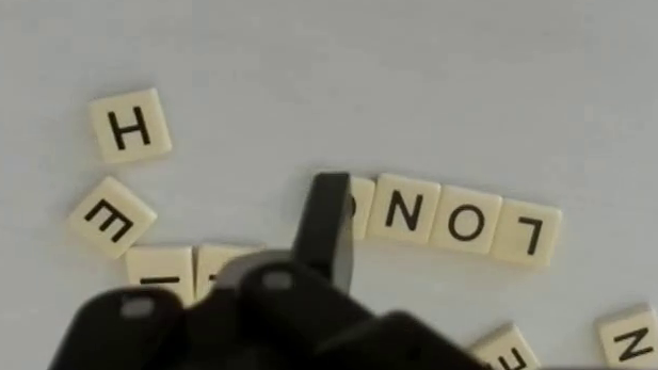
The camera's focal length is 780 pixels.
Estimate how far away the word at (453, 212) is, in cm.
23.9
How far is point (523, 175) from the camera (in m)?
0.234
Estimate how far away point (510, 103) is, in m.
0.228
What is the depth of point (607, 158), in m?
0.235
